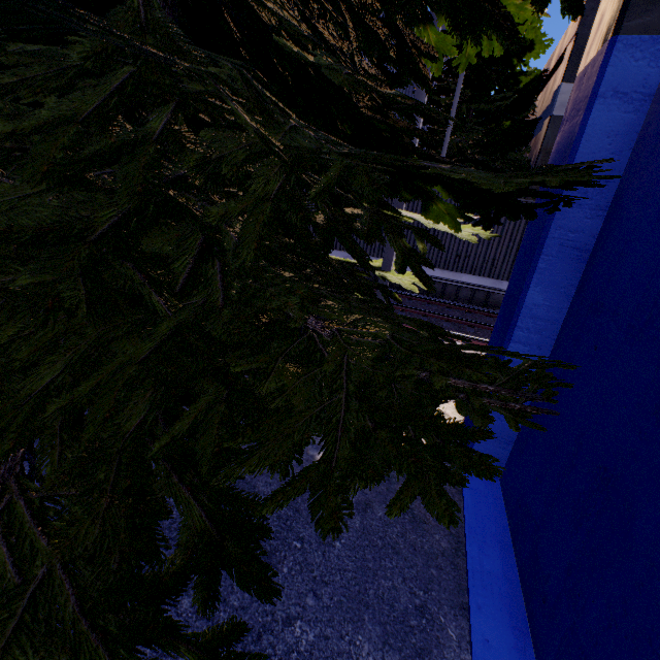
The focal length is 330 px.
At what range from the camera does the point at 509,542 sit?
12.1 feet

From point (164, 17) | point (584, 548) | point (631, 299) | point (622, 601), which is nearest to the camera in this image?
point (622, 601)

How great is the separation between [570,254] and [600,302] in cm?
78

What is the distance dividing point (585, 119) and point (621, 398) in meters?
2.75

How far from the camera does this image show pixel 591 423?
274cm

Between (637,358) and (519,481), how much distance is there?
2.21m

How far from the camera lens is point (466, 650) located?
2732 mm

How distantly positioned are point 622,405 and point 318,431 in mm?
2528

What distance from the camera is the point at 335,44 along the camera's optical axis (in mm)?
1832

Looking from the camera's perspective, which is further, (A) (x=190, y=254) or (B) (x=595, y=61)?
(B) (x=595, y=61)

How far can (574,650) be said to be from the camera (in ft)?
7.44

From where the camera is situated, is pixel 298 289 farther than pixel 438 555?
No

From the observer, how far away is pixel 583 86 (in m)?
3.52

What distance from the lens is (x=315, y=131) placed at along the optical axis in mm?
2814

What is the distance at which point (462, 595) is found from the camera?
123 inches

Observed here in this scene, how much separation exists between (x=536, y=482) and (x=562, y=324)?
1.77 meters

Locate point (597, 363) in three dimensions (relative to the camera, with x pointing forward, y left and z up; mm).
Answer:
(2873, -2330, -292)

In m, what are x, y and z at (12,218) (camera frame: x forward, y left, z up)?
(1.70, 1.63, 0.58)

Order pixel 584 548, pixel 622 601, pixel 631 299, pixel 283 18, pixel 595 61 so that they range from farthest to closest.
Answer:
pixel 595 61 > pixel 631 299 > pixel 584 548 > pixel 622 601 > pixel 283 18

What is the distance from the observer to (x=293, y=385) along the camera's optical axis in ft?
4.60

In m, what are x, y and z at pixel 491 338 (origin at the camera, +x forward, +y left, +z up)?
(4.92, -2.41, -0.13)

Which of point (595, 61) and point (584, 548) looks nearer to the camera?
point (584, 548)

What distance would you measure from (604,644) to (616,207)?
353 centimetres
